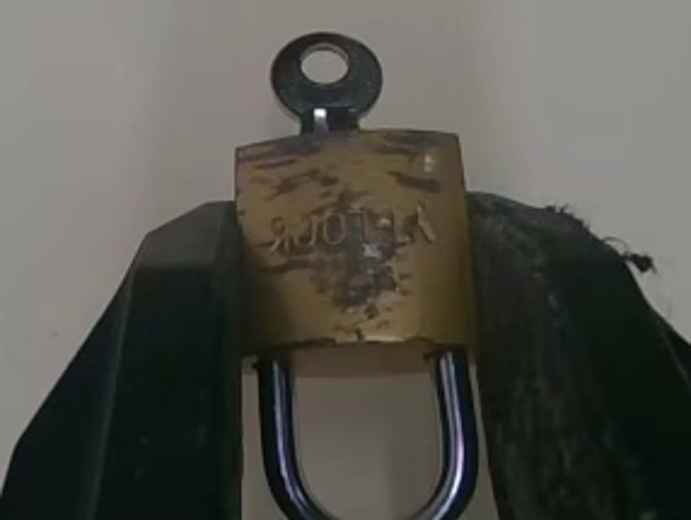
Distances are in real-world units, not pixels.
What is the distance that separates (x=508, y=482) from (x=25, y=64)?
9.5cm

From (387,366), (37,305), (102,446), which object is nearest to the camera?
(102,446)

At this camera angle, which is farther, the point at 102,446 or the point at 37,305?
the point at 37,305

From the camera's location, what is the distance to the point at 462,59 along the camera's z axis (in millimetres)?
134

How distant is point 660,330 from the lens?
0.240 ft

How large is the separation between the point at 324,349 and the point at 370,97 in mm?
28

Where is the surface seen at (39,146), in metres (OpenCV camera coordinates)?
(-0.044, -0.016, 0.133)

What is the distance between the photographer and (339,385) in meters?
0.11

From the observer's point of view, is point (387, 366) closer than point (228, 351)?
No

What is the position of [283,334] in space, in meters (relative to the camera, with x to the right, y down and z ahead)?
(-0.006, 0.007, 0.090)

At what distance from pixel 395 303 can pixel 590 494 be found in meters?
0.03

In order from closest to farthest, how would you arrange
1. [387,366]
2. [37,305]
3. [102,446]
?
[102,446] < [387,366] < [37,305]

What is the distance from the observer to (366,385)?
0.364ft

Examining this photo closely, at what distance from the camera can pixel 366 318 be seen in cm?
8.9

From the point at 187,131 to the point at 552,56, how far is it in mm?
52

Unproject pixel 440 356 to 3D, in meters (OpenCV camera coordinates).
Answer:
(0.009, 0.009, 0.095)

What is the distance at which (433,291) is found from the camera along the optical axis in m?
0.09

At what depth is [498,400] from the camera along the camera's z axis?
0.09 meters

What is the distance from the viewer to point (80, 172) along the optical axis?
0.13 meters

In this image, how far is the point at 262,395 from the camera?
9.5 centimetres

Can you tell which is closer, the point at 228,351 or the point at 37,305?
the point at 228,351

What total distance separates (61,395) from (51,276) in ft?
0.19
